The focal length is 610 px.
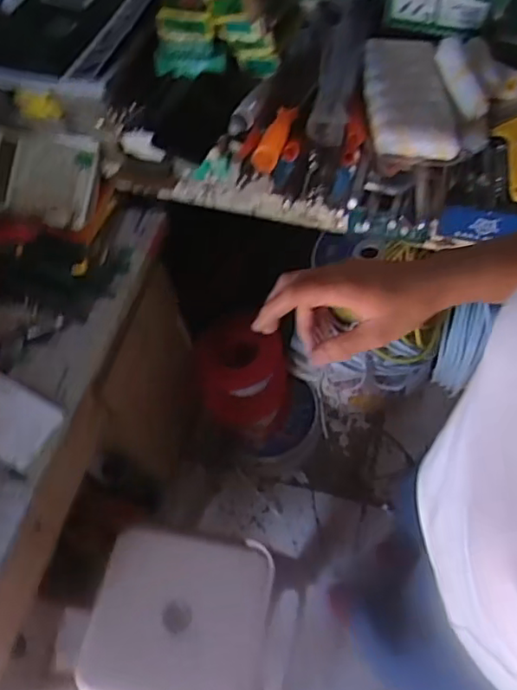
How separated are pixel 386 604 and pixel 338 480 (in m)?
0.30

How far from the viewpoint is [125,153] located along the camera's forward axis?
941mm

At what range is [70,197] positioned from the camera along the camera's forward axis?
96.1cm

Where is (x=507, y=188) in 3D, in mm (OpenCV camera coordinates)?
(322, -202, 776)

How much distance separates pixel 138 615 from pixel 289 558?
0.52 metres

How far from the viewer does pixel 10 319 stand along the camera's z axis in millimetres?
977

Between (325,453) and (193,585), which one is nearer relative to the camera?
(193,585)

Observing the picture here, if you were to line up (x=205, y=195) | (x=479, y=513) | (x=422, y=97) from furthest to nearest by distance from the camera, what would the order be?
(x=205, y=195), (x=422, y=97), (x=479, y=513)

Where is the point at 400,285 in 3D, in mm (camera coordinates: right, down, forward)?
(109, -45, 460)

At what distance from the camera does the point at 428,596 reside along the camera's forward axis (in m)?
1.34

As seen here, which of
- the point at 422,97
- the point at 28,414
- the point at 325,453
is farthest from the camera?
the point at 325,453

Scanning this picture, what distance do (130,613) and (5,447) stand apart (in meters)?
0.33

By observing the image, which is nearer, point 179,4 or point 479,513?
point 479,513

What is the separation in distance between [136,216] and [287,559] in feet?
2.79

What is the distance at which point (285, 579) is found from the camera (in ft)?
4.50

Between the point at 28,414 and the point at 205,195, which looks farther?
the point at 205,195

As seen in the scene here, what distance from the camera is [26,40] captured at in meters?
0.92

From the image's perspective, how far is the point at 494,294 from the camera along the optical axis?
1.556 feet

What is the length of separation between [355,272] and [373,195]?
0.36 metres

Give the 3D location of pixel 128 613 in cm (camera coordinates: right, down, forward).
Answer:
(-20.2, 41.8, 93.9)

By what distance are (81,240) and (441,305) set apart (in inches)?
26.65

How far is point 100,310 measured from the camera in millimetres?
969

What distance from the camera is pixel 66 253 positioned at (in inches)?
38.51
